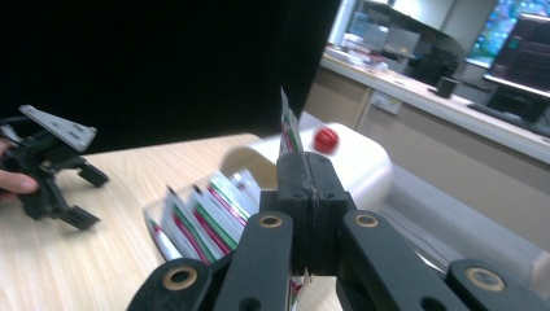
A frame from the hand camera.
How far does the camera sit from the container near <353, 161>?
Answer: 10.6 in
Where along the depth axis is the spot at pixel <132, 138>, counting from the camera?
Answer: 38.1 in
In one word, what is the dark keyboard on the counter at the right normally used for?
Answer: Typing
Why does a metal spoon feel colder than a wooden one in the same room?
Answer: Metal conducts heat away from your hand faster than wood does.
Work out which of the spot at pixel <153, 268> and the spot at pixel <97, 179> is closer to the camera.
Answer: The spot at pixel <153, 268>
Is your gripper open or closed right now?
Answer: It looks closed.
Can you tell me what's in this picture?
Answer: A black gripper is held over a wooden table with a box of upright, flat packets, a white container and a red ball-like object nearby, while a hand holds a black device on the left and an office counter stands in the background.
